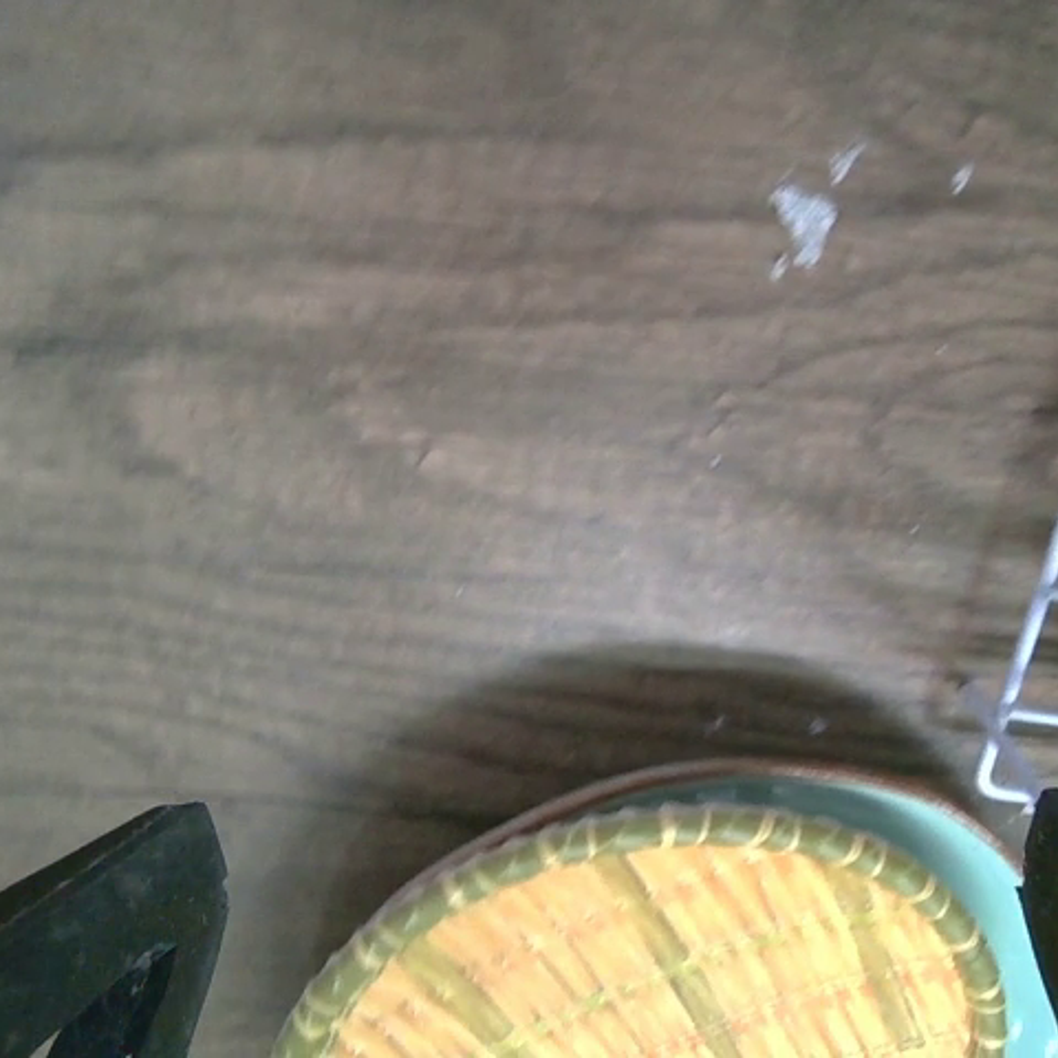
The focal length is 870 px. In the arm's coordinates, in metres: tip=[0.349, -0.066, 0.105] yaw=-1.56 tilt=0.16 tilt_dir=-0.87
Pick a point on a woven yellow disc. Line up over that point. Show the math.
Woven yellow disc: pixel (653, 951)
Where the gripper would land: (564, 553)
Gap right in the image ≈ 0.016 m
Gap up in the image ≈ -0.090 m
Image right, in the arm's axes = (cos(yaw), sin(yaw)) = (cos(-1.56), sin(-1.56)) = (0.011, -1.000)
Image up, in the arm's axes = (-sin(yaw), cos(yaw)) = (1.000, 0.011)
Move = gap right × image right + gap up × image up = 0.016 × (0.011, -1.000) + (-0.090) × (1.000, 0.011) = (-0.090, -0.017) m
Goal = tip + move = (0.349, -0.066) + (-0.090, -0.017) = (0.259, -0.083) m
Length of the move = √((-0.090)² + (-0.017)²) = 0.092 m
Lined up before the move (within 0.02 m)? 0.092 ≥ 0.02, so no
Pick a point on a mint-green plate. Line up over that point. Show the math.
Mint-green plate: pixel (984, 871)
Where the gripper would land: (564, 553)
Gap right in the image ≈ 0.097 m
Gap up in the image ≈ -0.081 m
Image right, in the arm's axes = (cos(yaw), sin(yaw)) = (cos(-1.56), sin(-1.56)) = (0.011, -1.000)
Image up, in the arm's axes = (-sin(yaw), cos(yaw)) = (1.000, 0.011)
Move = gap right × image right + gap up × image up = 0.097 × (0.011, -1.000) + (-0.081) × (1.000, 0.011) = (-0.080, -0.098) m
Goal = tip + move = (0.349, -0.066) + (-0.080, -0.098) = (0.269, -0.164) m
Length of the move = √((-0.080)² + (-0.098)²) = 0.127 m
Lined up before the move (within 0.02 m)? 0.127 ≥ 0.02, so no
